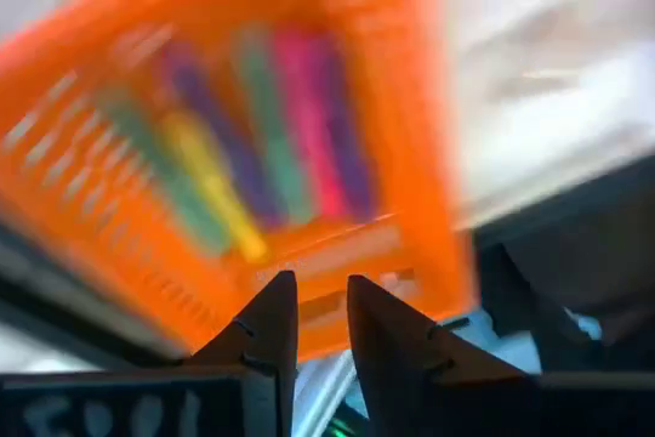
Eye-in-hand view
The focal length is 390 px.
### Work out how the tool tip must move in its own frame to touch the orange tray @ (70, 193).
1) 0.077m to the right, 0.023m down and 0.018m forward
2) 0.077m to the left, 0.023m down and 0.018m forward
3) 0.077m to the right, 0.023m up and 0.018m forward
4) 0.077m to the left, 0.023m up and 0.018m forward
4) 0.077m to the left, 0.023m up and 0.018m forward

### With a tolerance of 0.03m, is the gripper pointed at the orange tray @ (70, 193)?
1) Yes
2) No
2) No

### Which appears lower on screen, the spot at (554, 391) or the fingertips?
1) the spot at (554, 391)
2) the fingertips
1) the spot at (554, 391)

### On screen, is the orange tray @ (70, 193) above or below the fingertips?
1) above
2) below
1) above

